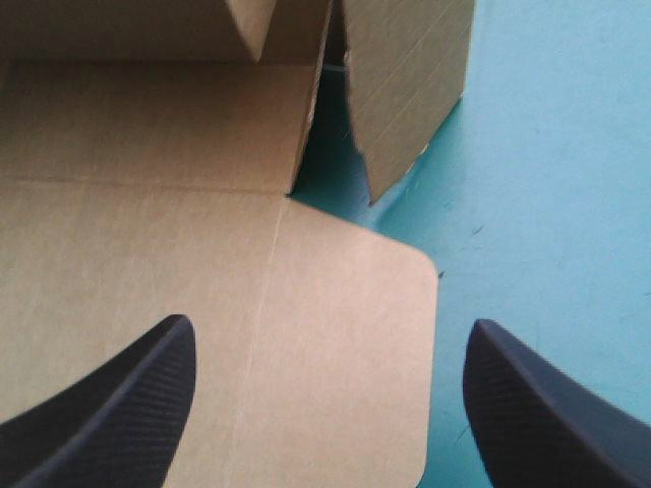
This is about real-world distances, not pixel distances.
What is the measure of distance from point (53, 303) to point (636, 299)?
33.2 cm

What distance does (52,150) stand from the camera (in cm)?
35.8

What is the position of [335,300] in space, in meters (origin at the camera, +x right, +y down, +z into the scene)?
(0.006, 0.046, 0.286)

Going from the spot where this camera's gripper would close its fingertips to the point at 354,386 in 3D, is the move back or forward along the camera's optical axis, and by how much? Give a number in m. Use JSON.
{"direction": "forward", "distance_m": 0.144}

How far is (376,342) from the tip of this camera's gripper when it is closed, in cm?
15.7

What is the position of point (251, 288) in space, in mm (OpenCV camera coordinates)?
(-43, 40, 297)

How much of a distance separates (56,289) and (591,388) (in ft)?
1.014

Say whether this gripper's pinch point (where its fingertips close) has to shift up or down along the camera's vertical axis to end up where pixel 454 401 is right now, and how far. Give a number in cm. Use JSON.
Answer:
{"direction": "down", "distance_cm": 6.0}

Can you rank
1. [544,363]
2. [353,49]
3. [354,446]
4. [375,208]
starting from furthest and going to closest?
1. [375,208]
2. [354,446]
3. [353,49]
4. [544,363]

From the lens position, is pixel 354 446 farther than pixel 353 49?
Yes

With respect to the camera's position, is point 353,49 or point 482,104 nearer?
point 353,49

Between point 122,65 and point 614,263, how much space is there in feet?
1.151

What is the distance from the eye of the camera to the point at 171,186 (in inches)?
13.06

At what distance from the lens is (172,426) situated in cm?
10.7

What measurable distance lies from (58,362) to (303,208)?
0.558 feet

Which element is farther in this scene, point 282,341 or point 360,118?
point 282,341

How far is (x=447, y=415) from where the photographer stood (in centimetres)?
25.6

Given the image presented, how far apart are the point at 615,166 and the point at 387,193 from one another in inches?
5.12

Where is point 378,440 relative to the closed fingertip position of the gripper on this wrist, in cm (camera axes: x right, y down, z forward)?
(2.6, 7.9, 13.2)

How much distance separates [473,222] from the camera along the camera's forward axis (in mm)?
291

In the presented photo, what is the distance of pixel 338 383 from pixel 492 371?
17.6cm

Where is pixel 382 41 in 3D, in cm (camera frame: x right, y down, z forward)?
(2.4, -7.3, 20.5)

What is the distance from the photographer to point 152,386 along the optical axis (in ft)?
0.312

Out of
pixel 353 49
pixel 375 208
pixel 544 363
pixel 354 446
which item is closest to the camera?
pixel 544 363

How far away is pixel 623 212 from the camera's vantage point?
0.916 ft

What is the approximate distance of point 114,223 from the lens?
32.8 centimetres

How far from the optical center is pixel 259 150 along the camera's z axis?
0.331 metres
